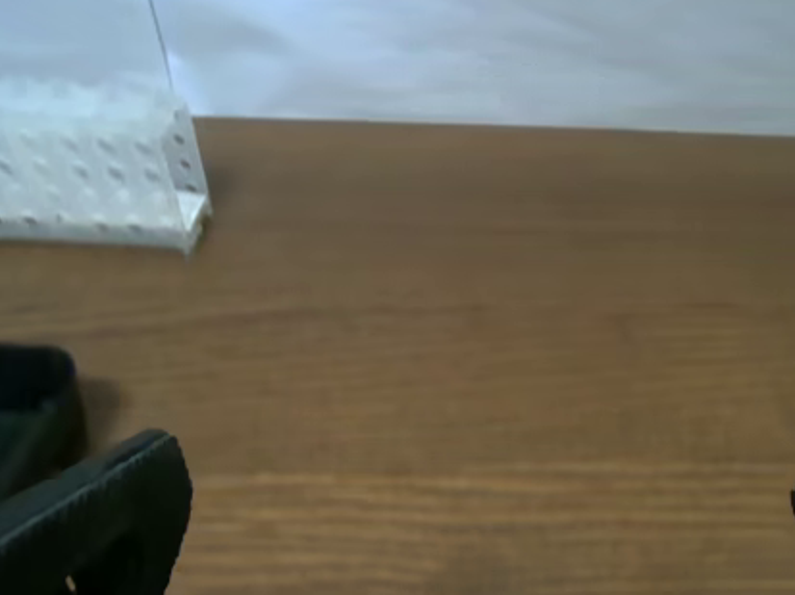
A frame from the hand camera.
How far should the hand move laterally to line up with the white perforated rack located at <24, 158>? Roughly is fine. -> Approximately 12 inches to the left.
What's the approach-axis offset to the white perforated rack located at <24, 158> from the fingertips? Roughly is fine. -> Close to 11 inches.
